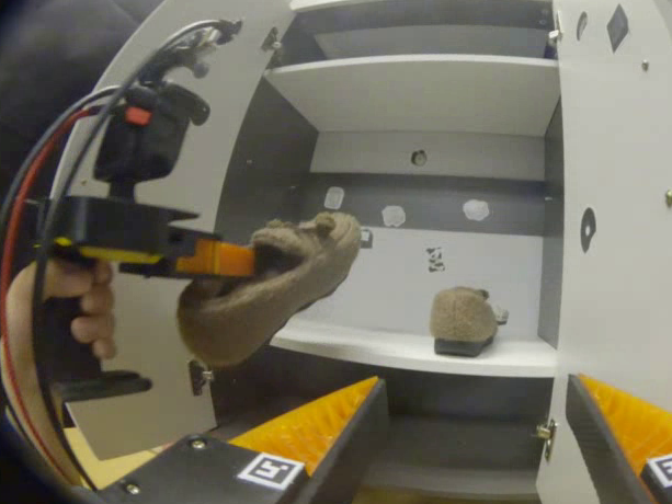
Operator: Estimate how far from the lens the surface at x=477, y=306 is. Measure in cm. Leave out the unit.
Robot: 35.9
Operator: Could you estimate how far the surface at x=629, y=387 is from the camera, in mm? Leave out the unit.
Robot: 128
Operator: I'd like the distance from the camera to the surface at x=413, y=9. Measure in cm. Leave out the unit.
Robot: 47.2
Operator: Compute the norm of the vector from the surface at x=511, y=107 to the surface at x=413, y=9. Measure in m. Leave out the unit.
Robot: 0.279
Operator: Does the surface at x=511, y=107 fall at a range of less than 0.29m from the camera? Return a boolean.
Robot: false
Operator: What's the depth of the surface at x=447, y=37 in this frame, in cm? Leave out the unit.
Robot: 53.4
